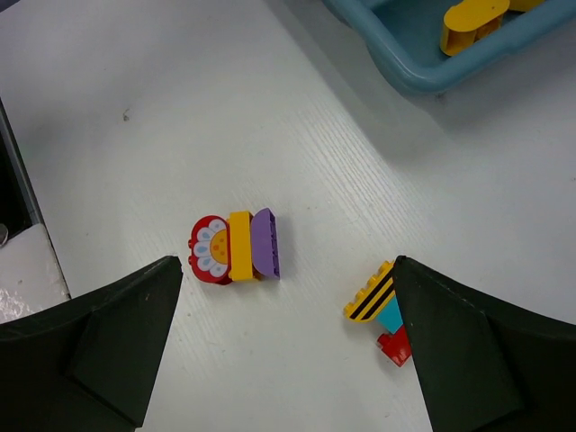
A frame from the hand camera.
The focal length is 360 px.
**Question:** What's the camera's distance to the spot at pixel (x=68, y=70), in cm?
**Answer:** 45.8cm

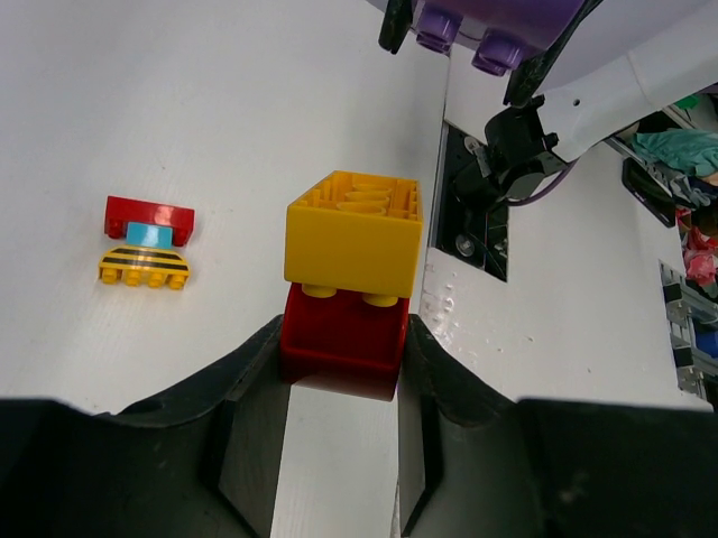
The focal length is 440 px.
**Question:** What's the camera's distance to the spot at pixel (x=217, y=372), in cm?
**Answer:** 9.4cm

